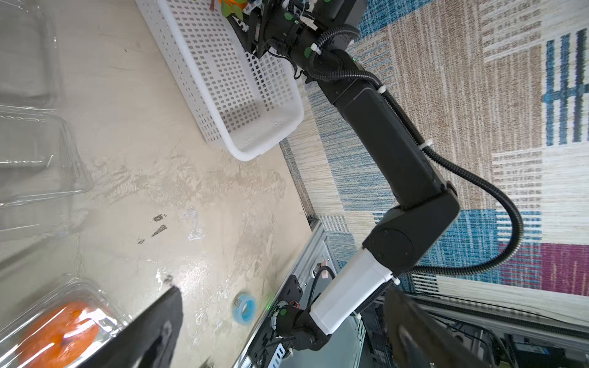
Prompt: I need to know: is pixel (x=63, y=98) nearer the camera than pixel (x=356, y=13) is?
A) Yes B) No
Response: A

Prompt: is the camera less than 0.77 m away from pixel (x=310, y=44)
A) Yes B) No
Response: A

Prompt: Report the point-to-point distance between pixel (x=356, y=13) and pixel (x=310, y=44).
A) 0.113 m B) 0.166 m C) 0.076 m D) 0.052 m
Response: C

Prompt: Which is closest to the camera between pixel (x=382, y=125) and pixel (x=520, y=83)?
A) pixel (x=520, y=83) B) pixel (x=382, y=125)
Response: B

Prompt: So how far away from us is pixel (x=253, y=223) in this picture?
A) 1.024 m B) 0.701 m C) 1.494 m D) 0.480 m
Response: D

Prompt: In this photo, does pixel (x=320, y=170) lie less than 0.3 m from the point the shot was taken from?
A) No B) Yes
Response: A

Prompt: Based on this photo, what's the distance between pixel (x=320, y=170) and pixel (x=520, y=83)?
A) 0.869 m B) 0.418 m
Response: B

